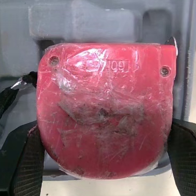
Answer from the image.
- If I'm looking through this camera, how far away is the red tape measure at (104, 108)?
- The red tape measure at (104, 108) is at a depth of 8.4cm.
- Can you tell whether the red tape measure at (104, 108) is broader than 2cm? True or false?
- true
